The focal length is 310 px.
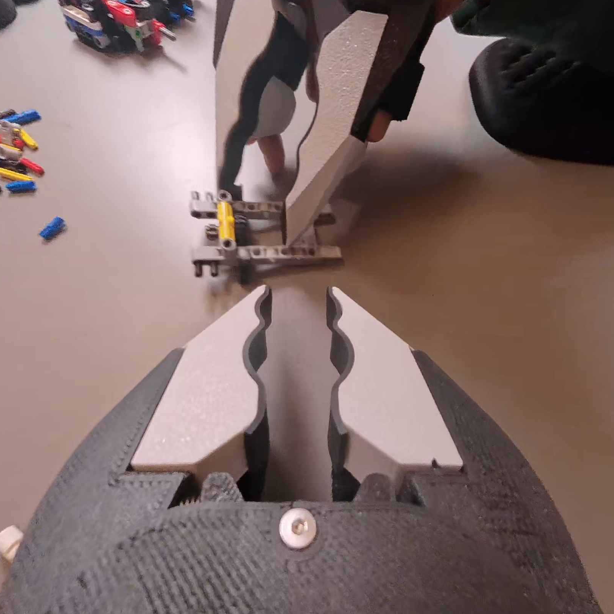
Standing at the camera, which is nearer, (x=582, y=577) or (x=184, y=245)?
(x=582, y=577)

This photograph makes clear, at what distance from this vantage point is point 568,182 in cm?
23.6

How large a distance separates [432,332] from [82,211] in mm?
228

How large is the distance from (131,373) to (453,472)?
153 mm

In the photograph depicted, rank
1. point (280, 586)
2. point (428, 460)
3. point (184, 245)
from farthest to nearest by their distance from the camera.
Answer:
point (184, 245) → point (428, 460) → point (280, 586)

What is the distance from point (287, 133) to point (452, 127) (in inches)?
5.15

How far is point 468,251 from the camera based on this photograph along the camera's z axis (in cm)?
20.4

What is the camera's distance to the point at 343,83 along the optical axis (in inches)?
5.24

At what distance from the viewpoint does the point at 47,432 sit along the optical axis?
0.465 ft

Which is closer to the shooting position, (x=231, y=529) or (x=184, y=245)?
(x=231, y=529)

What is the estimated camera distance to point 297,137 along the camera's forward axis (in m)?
0.234

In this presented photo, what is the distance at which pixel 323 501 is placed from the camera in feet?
0.459

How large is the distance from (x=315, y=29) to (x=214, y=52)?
0.168 ft

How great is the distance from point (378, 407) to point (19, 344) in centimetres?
18.8

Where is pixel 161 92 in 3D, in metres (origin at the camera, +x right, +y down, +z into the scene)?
(-0.113, -0.165, 0.242)

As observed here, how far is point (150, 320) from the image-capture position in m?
0.168

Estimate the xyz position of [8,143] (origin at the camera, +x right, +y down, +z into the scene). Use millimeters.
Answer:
(-198, -108, 204)

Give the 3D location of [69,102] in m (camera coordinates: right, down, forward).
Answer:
(-0.177, -0.151, 0.230)

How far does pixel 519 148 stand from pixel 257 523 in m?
0.302

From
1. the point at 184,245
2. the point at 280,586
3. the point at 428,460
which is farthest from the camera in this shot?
the point at 184,245

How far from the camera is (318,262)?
0.190m

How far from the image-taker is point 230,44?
0.498 ft
